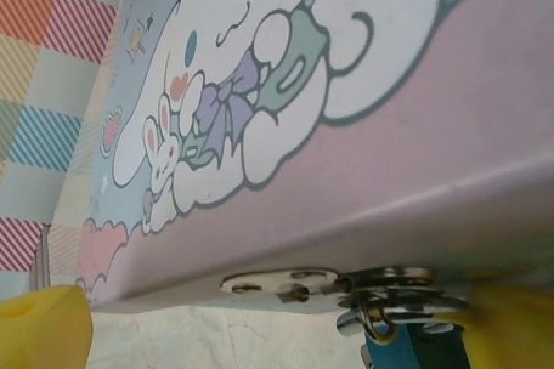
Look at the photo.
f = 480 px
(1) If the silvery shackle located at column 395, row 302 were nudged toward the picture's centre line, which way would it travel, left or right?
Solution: Left.
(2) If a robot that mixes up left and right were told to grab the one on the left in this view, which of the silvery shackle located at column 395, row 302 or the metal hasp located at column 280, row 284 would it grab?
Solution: The silvery shackle.
